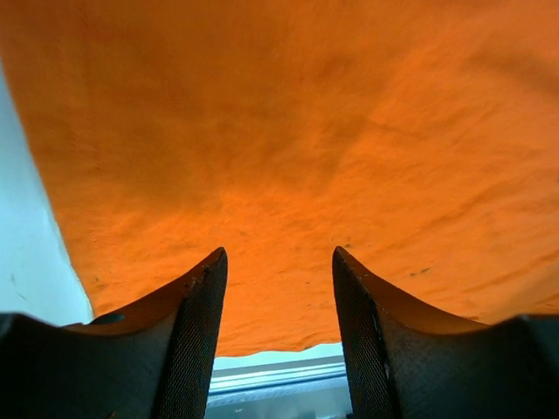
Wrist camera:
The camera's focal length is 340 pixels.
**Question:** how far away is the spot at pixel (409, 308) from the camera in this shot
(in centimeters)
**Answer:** The spot at pixel (409, 308) lies at roughly 8.1 cm from the camera.

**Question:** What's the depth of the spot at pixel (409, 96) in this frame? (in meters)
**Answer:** Along the camera's viewing axis, the spot at pixel (409, 96) is 0.133 m out.

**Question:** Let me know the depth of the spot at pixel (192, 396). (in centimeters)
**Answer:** The spot at pixel (192, 396) lies at roughly 9.3 cm from the camera.

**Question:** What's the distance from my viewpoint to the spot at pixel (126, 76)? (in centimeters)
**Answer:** The spot at pixel (126, 76) sits 10.3 cm from the camera.

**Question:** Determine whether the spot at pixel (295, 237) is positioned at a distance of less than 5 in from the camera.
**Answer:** Nope.

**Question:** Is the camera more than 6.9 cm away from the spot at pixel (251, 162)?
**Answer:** Yep.

